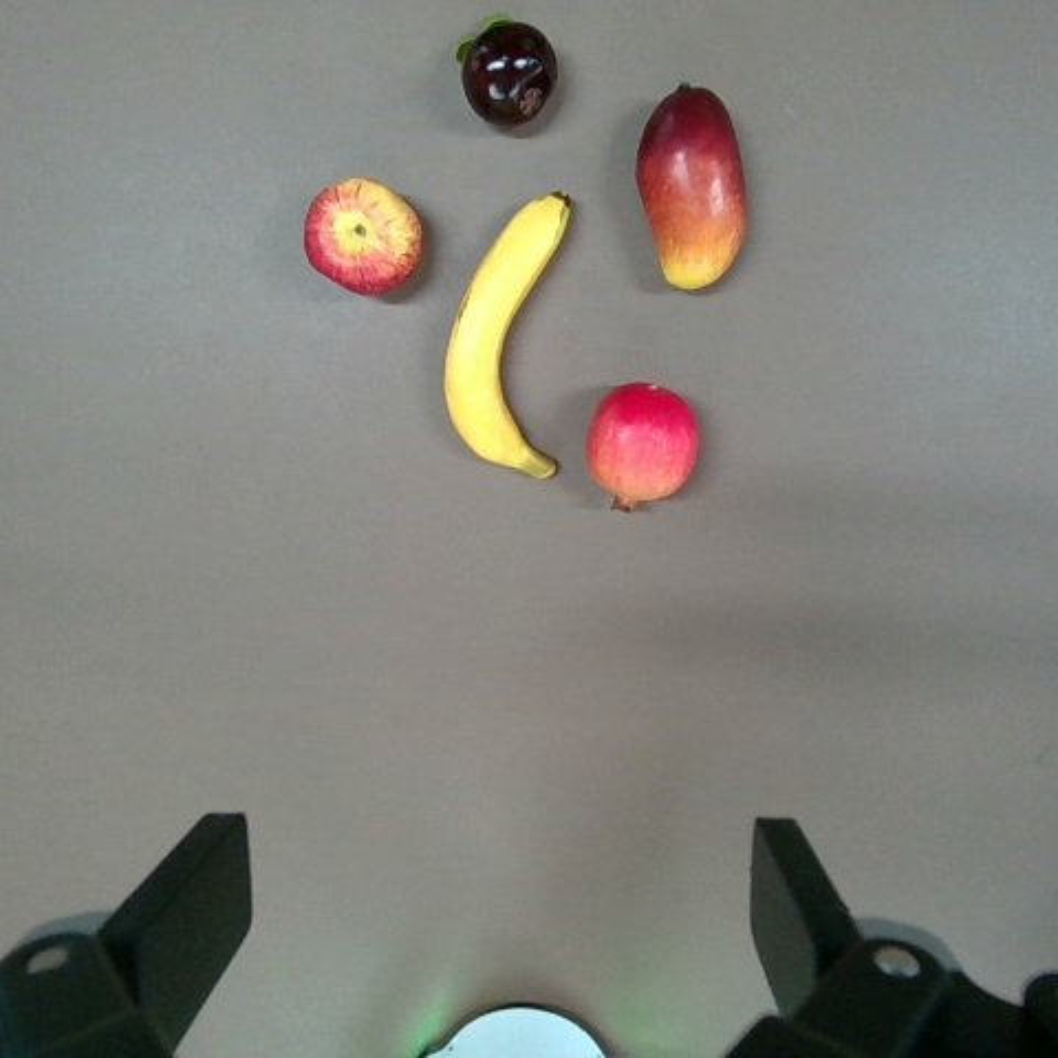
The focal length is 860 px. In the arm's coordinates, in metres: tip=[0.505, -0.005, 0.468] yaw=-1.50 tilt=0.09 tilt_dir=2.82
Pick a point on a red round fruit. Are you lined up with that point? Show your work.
Red round fruit: at (642, 439)
Where the gripper would land: (560, 515)
Error right in the picture ≈ 0.056 m
Error up in the picture ≈ 0.058 m
Picture right, in the arm's axes = (cos(yaw), sin(yaw)) = (cos(-1.50), sin(-1.50)) = (0.071, -0.997)
Picture up, in the arm's axes = (-sin(yaw), cos(yaw)) = (0.997, 0.071)
Move = error right × picture right + error up × picture up = 0.056 × (0.071, -0.997) + 0.058 × (0.997, 0.071) = (0.062, -0.052) m
Target = tip + move = (0.505, -0.005) + (0.062, -0.052) = (0.567, -0.057) m
Distance to move = √(0.062² + (-0.052)²) = 0.081 m
Lined up (within 0.02 m)? 0.081 ≥ 0.02, so no
